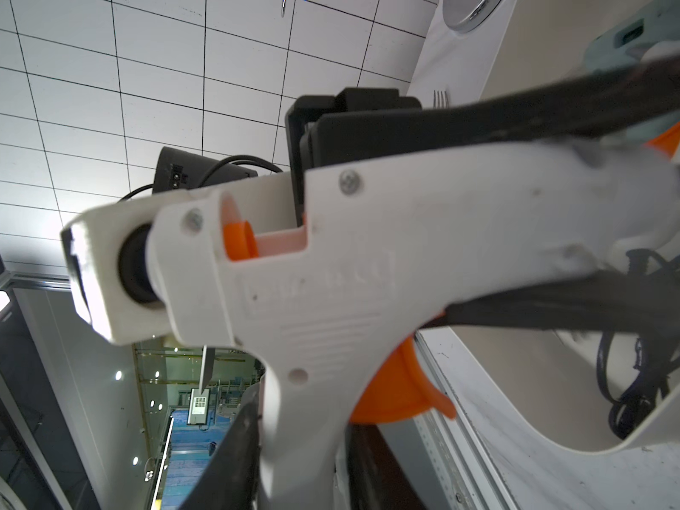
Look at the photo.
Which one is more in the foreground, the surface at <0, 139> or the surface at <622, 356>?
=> The surface at <622, 356>
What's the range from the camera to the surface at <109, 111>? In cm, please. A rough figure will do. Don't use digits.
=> Fifty-eight centimetres
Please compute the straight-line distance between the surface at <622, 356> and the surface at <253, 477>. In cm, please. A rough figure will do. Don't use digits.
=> Thirty-two centimetres
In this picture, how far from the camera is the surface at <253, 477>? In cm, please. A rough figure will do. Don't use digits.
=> Seven centimetres
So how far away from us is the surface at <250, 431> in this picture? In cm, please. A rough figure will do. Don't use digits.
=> Eight centimetres
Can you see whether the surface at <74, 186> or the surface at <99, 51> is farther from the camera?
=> The surface at <74, 186>
